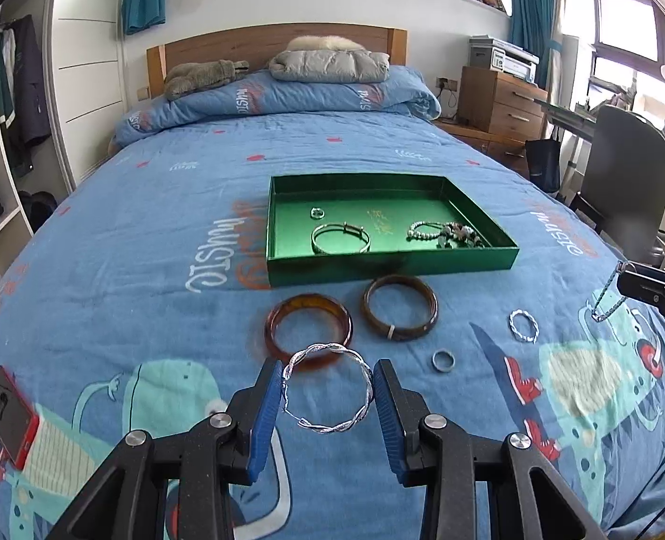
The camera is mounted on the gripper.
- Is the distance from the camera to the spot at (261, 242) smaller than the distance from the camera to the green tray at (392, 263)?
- no
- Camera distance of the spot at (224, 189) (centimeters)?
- 47.6 cm
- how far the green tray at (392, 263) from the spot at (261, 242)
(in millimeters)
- 158 mm
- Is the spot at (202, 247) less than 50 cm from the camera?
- yes
